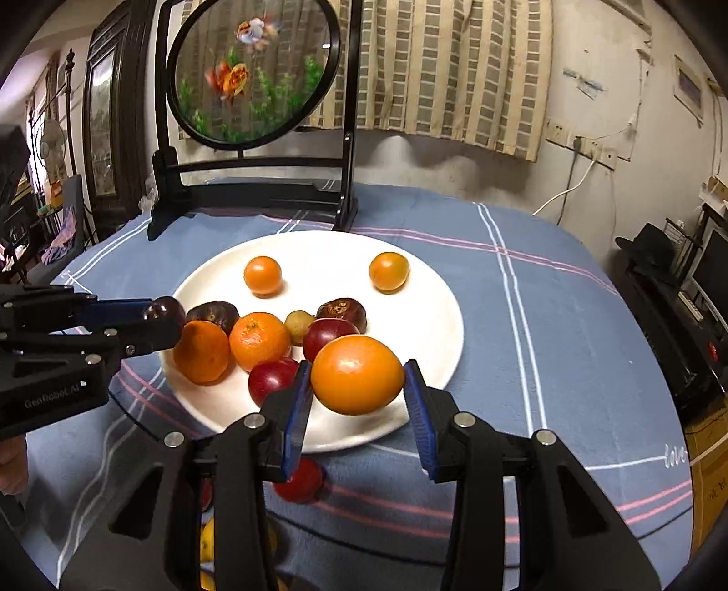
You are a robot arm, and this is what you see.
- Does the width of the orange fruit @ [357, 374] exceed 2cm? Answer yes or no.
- Yes.
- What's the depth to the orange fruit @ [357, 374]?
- It's 10.1cm away.
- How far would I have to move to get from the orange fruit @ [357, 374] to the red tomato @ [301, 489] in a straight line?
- The distance is about 8.6cm.
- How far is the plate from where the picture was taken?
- Somewhere near 24.5cm.
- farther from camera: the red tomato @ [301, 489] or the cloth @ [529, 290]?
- I think the cloth.
